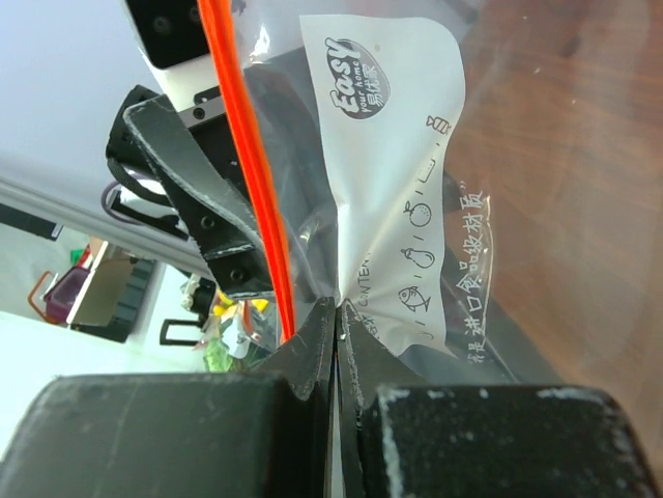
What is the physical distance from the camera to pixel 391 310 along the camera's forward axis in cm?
14.1

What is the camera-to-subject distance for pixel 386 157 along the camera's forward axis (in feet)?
0.444

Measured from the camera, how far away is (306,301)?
0.488ft

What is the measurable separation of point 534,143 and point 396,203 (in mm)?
361

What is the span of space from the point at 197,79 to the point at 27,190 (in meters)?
0.632

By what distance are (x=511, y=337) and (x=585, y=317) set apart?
68 millimetres

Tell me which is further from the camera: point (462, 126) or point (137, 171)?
point (462, 126)

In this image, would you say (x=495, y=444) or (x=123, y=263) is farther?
(x=123, y=263)

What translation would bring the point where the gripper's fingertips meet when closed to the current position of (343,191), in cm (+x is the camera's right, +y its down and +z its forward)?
(0.3, -4.0, -0.7)

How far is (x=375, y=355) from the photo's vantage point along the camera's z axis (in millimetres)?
89

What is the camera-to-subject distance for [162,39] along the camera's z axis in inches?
7.77

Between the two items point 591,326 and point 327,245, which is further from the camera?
point 591,326

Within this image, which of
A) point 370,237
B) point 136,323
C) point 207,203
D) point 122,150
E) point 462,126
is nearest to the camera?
point 370,237

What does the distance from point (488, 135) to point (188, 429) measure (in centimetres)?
53.4

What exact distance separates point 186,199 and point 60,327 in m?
2.980

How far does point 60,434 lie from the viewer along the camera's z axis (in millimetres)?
31

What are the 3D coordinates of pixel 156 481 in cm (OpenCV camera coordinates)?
(-1.3, 1.6, 2.9)

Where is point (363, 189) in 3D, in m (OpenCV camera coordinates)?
(0.008, -0.022, 0.139)

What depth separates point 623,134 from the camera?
0.343 metres

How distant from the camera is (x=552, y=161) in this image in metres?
0.399

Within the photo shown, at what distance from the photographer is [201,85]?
0.209m

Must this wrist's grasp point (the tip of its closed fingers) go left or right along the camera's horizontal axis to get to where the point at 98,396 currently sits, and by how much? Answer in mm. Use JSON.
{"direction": "left", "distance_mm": 18}

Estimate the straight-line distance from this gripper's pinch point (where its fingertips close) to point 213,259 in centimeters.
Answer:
8.0

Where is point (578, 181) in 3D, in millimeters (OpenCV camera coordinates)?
(215, -67, 364)

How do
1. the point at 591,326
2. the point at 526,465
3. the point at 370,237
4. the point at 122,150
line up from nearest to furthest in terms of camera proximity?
the point at 526,465, the point at 370,237, the point at 122,150, the point at 591,326

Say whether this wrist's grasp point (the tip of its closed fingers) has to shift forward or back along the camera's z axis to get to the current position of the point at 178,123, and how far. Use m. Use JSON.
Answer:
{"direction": "forward", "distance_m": 0.037}

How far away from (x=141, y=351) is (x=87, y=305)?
6.049 ft
